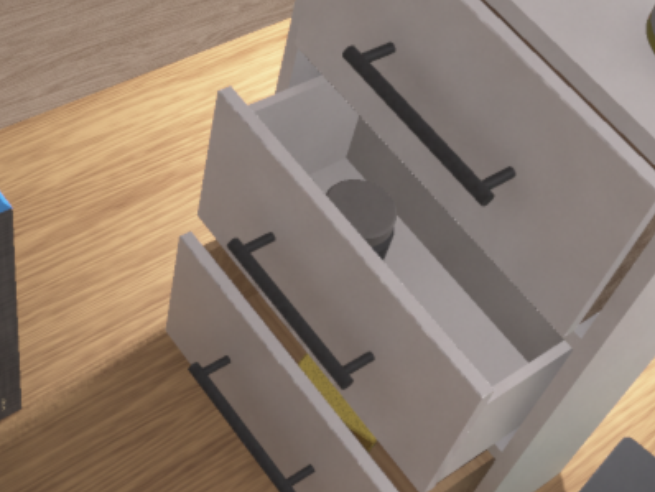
measured depth of point (333, 306): 83 centimeters.
farthest of point (622, 91) and point (598, 466): Point (598, 466).
sensor-to-point (380, 459) distance: 104 centimeters.
point (565, 244) vs point (69, 379) closest: Point (565, 244).
